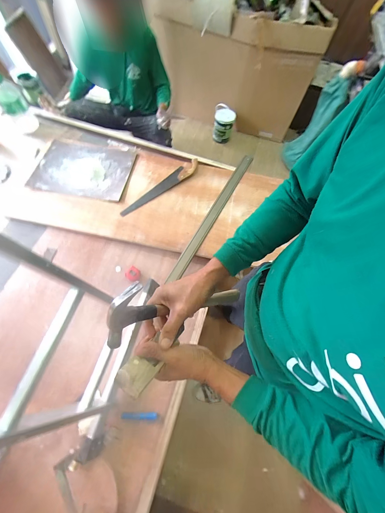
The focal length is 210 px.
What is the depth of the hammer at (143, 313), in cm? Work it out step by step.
Edges: (107, 343), (238, 290)
True size across the view ≈ 27.9 cm
Apparent size = sqrt((238 - 107)^2 + (343 - 290)^2) = 141 px
Depth = focal length * true size / apparent size = 210 * 27.9 / 141 = 41.6 cm
